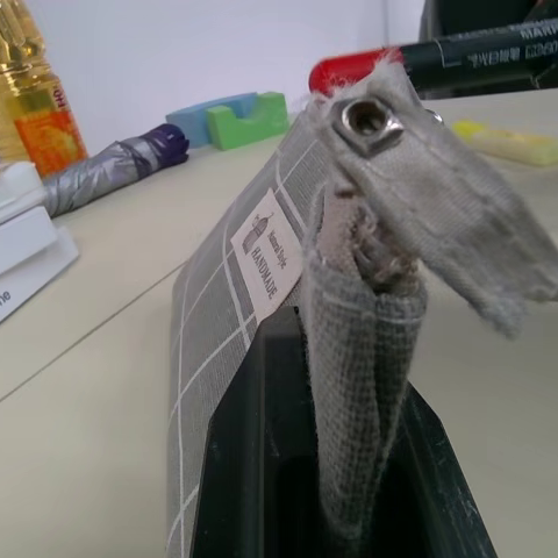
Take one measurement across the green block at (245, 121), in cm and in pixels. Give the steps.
Actual size ≈ 11.0 cm
Edges: (210, 131), (286, 110)
Size in the image = √((286 - 210)² + (131 - 110)²) = 79 px
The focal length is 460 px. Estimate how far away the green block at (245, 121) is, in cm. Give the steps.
Distance = focal length × actual size / size in the image = 460 × 11.0 / 79 = 64.1 cm
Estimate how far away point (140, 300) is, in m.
0.29
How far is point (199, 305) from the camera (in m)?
0.18
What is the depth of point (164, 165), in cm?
58.8
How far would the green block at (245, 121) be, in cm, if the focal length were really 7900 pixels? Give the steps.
Distance = focal length × actual size / size in the image = 7900 × 11.0 / 79 = 1100.0 cm
